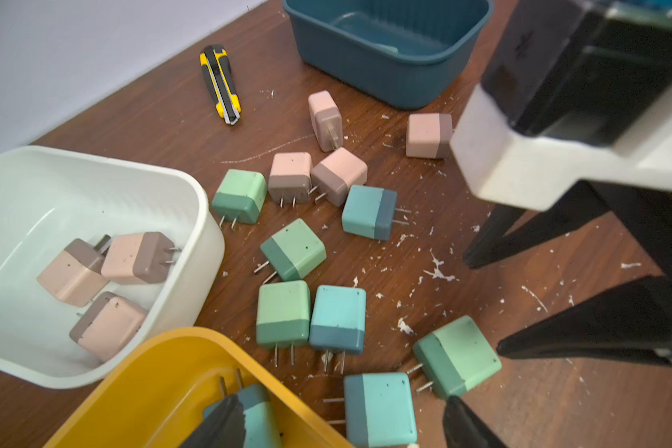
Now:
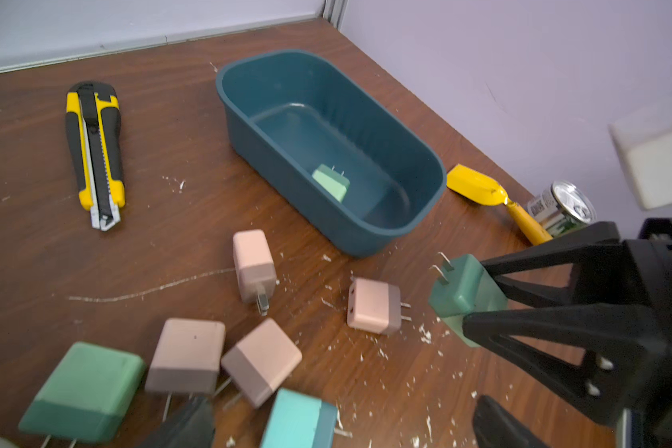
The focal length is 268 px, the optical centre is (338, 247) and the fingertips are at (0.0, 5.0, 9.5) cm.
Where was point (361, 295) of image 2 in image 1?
[413, 124]
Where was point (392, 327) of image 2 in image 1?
[444, 143]
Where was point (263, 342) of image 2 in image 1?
[337, 158]
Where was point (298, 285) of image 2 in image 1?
[363, 137]
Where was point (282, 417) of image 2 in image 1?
[355, 197]
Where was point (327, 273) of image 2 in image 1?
[386, 126]
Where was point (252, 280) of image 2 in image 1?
[323, 119]
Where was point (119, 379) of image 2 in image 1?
[253, 182]
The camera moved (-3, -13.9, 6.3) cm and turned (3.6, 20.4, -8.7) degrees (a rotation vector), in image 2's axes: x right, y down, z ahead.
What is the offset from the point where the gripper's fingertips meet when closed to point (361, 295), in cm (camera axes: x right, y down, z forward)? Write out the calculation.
Match in image 1: (413, 124)
Lens distortion: small, but non-square pixels can throw off triangulation
Depth by eye ≈ 24.4 cm
Right of the camera ≈ 2.1 cm
Down from the camera ≈ 4.1 cm
From the fingertips = (right, down, depth) - fingertips = (2.1, 4.1, 24.4) - (0.0, 5.0, 9.5) = (2.1, -0.9, 14.9) cm
Between the fingers? no
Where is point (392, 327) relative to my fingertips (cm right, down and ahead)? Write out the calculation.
Match in image 1: (444, 143)
Lens distortion: small, but non-square pixels can throw off triangulation
Depth by eye ≈ 24.2 cm
Right of the camera ≈ 4.9 cm
Down from the camera ≈ 6.7 cm
From the fingertips = (right, down, depth) - fingertips = (4.9, 6.7, 24.2) - (0.0, 5.0, 9.5) = (4.9, 1.7, 14.7) cm
Between the fingers? no
